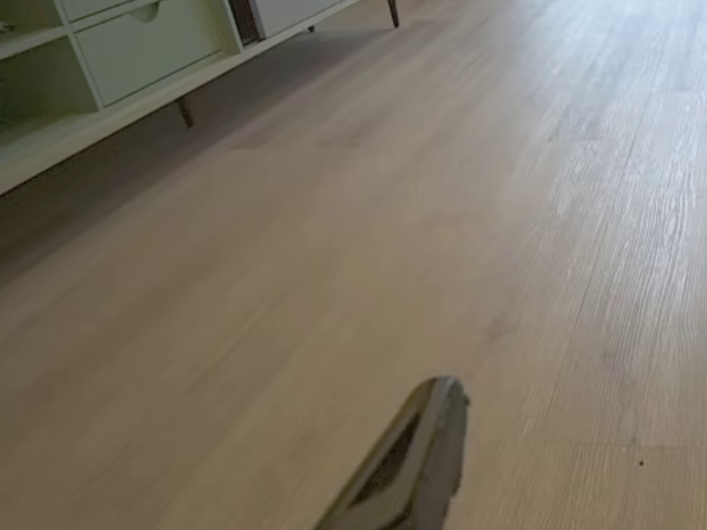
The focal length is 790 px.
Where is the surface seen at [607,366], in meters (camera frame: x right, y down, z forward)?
(0.295, 0.124, 0.906)

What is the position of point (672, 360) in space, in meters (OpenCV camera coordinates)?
(0.370, 0.116, 0.881)

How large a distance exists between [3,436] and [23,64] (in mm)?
799

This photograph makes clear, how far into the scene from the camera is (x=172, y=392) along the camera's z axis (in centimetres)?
111.5

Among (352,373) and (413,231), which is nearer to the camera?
(352,373)

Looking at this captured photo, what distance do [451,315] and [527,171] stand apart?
19.07 inches

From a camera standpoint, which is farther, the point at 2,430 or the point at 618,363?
the point at 2,430

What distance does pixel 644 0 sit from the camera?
2546 millimetres

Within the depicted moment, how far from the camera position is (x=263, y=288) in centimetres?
130.4

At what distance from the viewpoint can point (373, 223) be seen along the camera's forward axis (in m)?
1.427

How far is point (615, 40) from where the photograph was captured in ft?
7.124

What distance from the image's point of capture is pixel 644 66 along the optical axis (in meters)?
1.905

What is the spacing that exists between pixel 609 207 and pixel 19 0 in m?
1.069

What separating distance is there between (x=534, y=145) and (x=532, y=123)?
0.142m

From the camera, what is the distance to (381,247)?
4.397 ft

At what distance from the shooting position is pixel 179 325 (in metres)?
1.268

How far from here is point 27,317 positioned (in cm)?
141.9

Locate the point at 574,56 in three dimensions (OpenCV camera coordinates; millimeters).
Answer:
(585, -576, 2096)

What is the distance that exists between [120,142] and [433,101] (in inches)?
29.66

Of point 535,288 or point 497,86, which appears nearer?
point 535,288

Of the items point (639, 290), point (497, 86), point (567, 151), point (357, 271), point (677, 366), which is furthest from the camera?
point (497, 86)

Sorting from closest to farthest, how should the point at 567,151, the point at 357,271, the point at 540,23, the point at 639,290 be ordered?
the point at 639,290, the point at 357,271, the point at 567,151, the point at 540,23

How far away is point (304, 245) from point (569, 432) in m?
0.687
